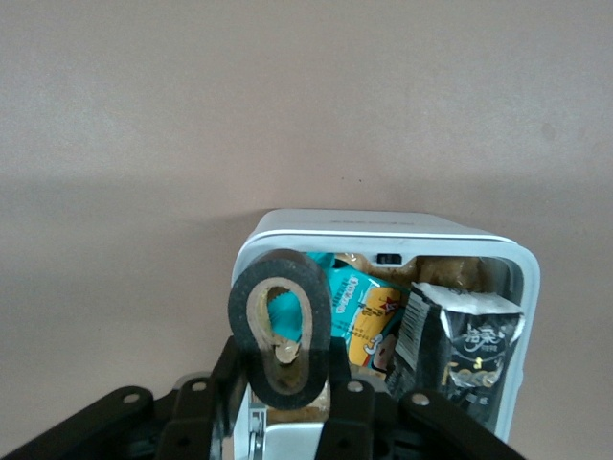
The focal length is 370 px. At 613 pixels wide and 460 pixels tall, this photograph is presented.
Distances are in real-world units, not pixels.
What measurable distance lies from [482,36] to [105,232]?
0.316m

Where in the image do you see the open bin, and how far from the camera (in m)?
[522,317], 0.170 m

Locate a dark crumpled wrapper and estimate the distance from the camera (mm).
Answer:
(471,348), 166 mm

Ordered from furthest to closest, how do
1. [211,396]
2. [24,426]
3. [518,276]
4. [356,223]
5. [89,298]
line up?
[24,426], [89,298], [356,223], [518,276], [211,396]

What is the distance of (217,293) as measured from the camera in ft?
0.977

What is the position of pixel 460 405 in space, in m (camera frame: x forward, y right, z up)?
(0.172, 0.070, -0.080)

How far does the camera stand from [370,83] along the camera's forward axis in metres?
0.271

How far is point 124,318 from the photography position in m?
0.298

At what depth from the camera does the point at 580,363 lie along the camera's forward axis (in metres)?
0.328

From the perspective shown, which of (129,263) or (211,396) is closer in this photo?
(211,396)

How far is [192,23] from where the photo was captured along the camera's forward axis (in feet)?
0.839

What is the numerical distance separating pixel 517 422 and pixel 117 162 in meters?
0.408

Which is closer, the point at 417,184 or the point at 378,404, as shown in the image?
the point at 378,404

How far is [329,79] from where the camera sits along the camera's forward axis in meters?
0.269

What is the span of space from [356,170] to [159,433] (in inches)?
8.73

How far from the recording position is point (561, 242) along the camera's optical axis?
0.997ft

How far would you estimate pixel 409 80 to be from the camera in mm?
272

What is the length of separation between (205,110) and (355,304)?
0.584 ft

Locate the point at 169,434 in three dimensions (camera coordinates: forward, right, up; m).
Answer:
(0.088, -0.034, -0.048)

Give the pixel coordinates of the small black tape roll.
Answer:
[280,331]
